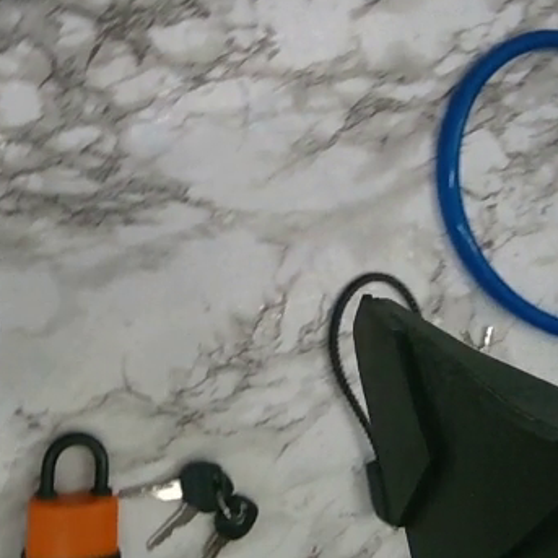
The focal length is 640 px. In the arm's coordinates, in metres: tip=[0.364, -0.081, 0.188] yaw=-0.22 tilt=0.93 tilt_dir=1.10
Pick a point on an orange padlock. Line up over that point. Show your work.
Orange padlock: at (72, 555)
Where the gripper would land: (78, 276)
Gap right in the image ≈ -0.005 m
Gap up in the image ≈ -0.128 m
Image right, in the arm's axes = (cos(yaw), sin(yaw)) = (cos(-0.22), sin(-0.22)) = (0.976, -0.218)
Image up, in the arm's axes = (-sin(yaw), cos(yaw)) = (0.218, 0.976)
Move = gap right × image right + gap up × image up = -0.005 × (0.976, -0.218) + (-0.128) × (0.218, 0.976) = (-0.033, -0.124) m
Goal = tip + move = (0.364, -0.081) + (-0.033, -0.124) = (0.331, -0.205) m
Distance to move = √((-0.033)² + (-0.124)²) = 0.128 m
Already lined up (within 0.02 m)? 0.128 ≥ 0.02, so no
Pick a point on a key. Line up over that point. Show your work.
Key: at (238, 514)
Where the gripper would land: (78, 276)
Gap right in the image ≈ 0.083 m
Gap up in the image ≈ -0.127 m
Image right, in the arm's axes = (cos(yaw), sin(yaw)) = (cos(-0.22), sin(-0.22)) = (0.976, -0.218)
Image up, in the arm's axes = (-sin(yaw), cos(yaw)) = (0.218, 0.976)
Move = gap right × image right + gap up × image up = 0.083 × (0.976, -0.218) + (-0.127) × (0.218, 0.976) = (0.053, -0.142) m
Goal = tip + move = (0.364, -0.081) + (0.053, -0.142) = (0.417, -0.223) m
Distance to move = √(0.053² + (-0.142)²) = 0.152 m
Already lined up (within 0.02 m)? 0.152 ≥ 0.02, so no
